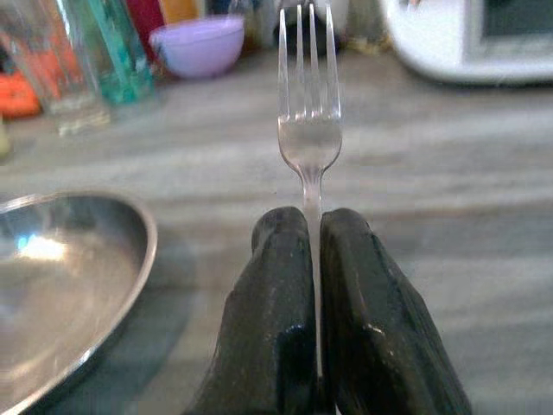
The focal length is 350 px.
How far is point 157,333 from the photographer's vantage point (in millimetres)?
161

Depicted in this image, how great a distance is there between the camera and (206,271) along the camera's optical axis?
0.616 feet

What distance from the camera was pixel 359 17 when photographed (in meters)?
0.55

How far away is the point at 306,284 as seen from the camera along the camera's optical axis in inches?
2.61

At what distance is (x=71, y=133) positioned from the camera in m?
0.40

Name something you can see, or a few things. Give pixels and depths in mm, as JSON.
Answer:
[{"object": "fork", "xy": [308, 130], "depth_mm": 131}]

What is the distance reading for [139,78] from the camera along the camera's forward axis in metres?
0.46

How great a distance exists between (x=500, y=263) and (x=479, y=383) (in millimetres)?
66

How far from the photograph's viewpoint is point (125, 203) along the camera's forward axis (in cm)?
20.3

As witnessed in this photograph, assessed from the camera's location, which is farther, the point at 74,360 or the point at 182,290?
the point at 182,290

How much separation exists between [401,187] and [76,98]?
353mm

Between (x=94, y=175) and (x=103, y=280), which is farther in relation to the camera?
(x=94, y=175)

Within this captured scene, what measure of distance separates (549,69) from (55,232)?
0.41 metres

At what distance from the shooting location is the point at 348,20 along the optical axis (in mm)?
550

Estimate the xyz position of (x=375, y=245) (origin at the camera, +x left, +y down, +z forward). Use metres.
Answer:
(-0.022, 0.009, 0.075)

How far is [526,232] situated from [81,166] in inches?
13.60

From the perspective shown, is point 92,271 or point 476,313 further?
point 92,271

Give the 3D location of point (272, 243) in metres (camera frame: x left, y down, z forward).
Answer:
(0.000, 0.009, 0.078)
